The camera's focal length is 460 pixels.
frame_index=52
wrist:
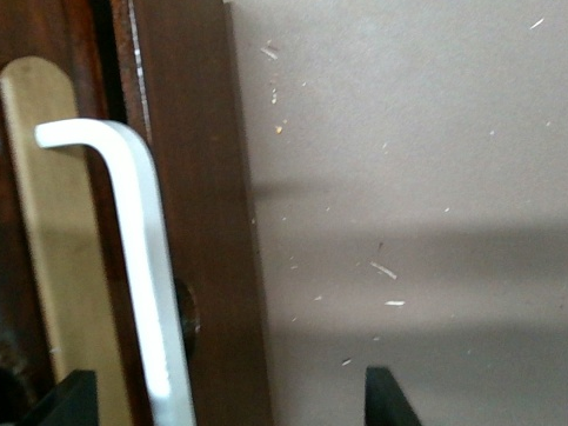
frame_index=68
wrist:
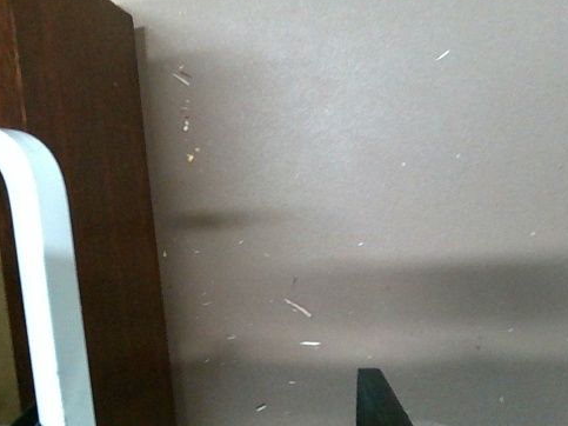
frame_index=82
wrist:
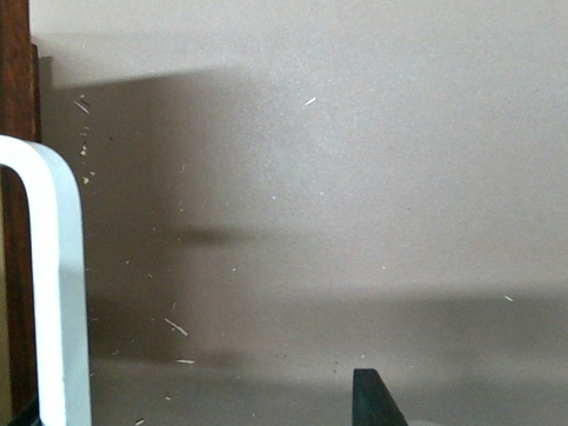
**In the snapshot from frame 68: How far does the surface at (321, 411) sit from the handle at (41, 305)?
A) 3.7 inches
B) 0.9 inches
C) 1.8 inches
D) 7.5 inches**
D) 7.5 inches

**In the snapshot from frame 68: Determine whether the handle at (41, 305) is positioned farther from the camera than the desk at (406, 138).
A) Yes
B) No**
B) No

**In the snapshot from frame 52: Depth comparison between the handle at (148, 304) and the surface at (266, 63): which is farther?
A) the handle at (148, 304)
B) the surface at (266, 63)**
B) the surface at (266, 63)

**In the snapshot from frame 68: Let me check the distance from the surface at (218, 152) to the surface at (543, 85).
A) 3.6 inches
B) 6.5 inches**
B) 6.5 inches

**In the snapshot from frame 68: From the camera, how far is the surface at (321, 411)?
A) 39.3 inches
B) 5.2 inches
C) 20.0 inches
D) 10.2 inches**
D) 10.2 inches

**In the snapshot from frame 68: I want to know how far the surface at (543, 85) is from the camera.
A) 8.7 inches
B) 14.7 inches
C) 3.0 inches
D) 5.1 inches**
A) 8.7 inches

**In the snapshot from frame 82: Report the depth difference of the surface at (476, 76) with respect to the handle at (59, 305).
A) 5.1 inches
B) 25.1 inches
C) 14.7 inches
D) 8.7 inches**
A) 5.1 inches

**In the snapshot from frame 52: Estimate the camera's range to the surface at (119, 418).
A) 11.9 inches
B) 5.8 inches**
B) 5.8 inches

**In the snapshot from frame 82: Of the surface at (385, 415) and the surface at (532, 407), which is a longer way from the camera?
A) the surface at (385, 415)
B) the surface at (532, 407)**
B) the surface at (532, 407)

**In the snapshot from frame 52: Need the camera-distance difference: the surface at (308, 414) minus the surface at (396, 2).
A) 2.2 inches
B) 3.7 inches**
A) 2.2 inches

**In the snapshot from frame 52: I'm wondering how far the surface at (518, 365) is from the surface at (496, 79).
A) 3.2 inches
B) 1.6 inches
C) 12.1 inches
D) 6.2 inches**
D) 6.2 inches

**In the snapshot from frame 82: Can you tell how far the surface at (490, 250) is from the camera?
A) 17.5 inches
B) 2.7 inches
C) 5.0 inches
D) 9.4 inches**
D) 9.4 inches

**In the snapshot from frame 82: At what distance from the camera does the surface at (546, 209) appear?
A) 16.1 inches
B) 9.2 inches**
B) 9.2 inches

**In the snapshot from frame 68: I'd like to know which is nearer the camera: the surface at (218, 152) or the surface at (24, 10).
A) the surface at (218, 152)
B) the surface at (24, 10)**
B) the surface at (24, 10)

